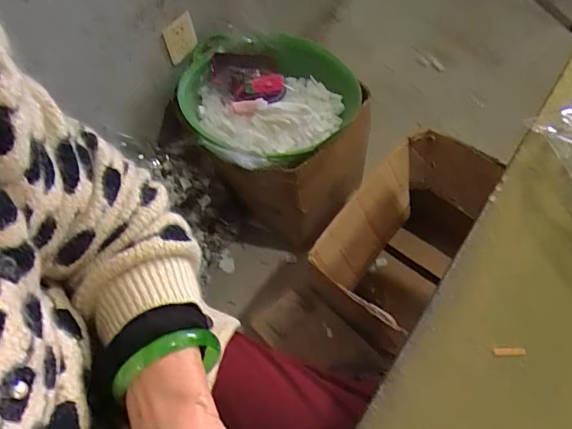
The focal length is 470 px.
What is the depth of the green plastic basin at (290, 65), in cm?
102.1
